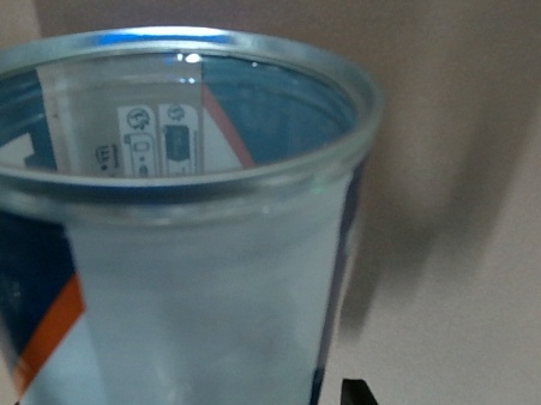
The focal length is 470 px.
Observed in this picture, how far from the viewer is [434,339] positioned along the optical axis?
167mm

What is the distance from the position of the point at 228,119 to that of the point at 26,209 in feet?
0.23

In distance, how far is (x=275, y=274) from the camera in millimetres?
90

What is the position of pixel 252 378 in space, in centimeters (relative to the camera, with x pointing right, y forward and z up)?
(-0.4, 9.5, -3.7)

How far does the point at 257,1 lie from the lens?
114mm

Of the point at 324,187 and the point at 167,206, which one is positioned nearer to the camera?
the point at 167,206

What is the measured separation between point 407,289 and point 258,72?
0.279 feet

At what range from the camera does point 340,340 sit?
0.557 ft

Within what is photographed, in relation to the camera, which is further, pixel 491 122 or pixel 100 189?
pixel 491 122

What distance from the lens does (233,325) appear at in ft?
0.29

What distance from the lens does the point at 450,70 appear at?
119mm

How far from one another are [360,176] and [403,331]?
6.6cm

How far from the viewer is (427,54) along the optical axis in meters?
0.12

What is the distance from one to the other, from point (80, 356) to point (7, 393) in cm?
14.2

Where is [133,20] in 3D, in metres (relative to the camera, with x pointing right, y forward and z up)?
(-0.035, 0.118, 0.046)

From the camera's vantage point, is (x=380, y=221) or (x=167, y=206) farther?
(x=380, y=221)

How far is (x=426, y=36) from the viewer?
116 mm
